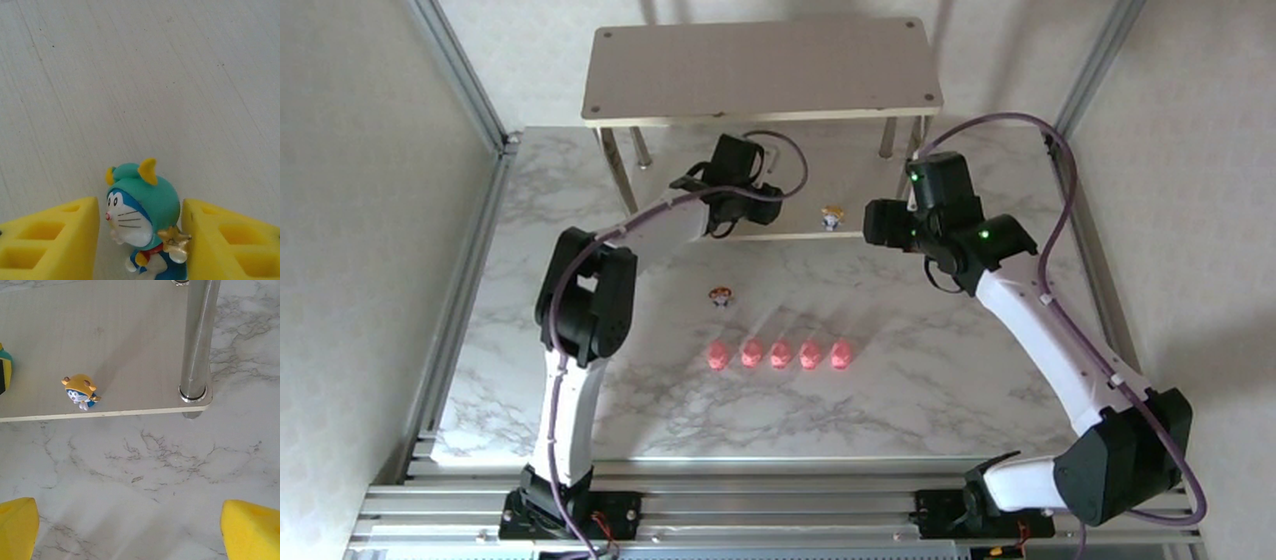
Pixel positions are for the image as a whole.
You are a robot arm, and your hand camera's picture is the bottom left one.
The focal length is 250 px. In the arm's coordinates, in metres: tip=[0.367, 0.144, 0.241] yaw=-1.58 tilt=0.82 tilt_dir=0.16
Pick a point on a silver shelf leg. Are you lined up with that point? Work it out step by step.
Silver shelf leg: at (198, 329)
Where the gripper would land if it went straight down: (163, 512)
Error right in the picture: about 0.038 m
Error up in the picture: about 0.115 m
Picture right, in the arm's axes = (cos(yaw), sin(yaw)) = (cos(-1.58), sin(-1.58)) = (-0.009, -1.000)
Picture up, in the arm's axes = (-sin(yaw), cos(yaw)) = (1.000, -0.009)
Move = error right * picture right + error up * picture up = 0.038 * (-0.009, -1.000) + 0.115 * (1.000, -0.009) = (0.115, -0.039) m
Target = tip + move = (0.367, 0.144) + (0.115, -0.039) = (0.482, 0.105) m
Length of the move = sqrt(0.115^2 + (-0.039)^2) = 0.121 m
Lined up (within 0.02 m)? 0.121 >= 0.02, so no
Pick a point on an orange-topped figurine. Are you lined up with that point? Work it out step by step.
Orange-topped figurine: at (80, 390)
Where the gripper would land if it went straight down: (163, 512)
Error right in the picture: about -0.072 m
Error up in the picture: about 0.114 m
Picture right, in the arm's axes = (cos(yaw), sin(yaw)) = (cos(-1.58), sin(-1.58)) = (-0.009, -1.000)
Picture up, in the arm's axes = (-sin(yaw), cos(yaw)) = (1.000, -0.009)
Move = error right * picture right + error up * picture up = -0.072 * (-0.009, -1.000) + 0.114 * (1.000, -0.009) = (0.115, 0.071) m
Target = tip + move = (0.367, 0.144) + (0.115, 0.071) = (0.482, 0.215) m
Length of the move = sqrt(0.115^2 + 0.071^2) = 0.135 m
Lined up (within 0.02 m)? 0.135 >= 0.02, so no
